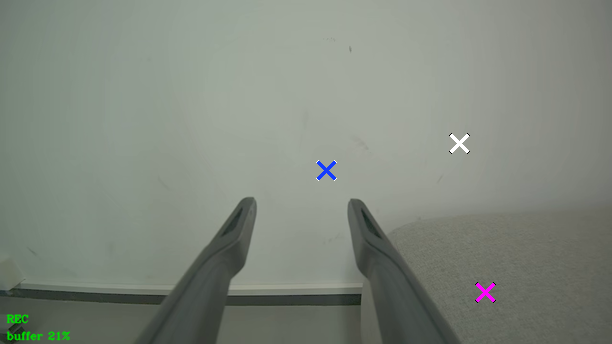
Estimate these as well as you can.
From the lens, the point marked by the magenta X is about 223 millimetres away.
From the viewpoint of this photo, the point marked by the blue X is 475 millimetres away.
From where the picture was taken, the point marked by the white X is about 438 millimetres away.
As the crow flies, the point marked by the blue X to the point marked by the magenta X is 319 millimetres.
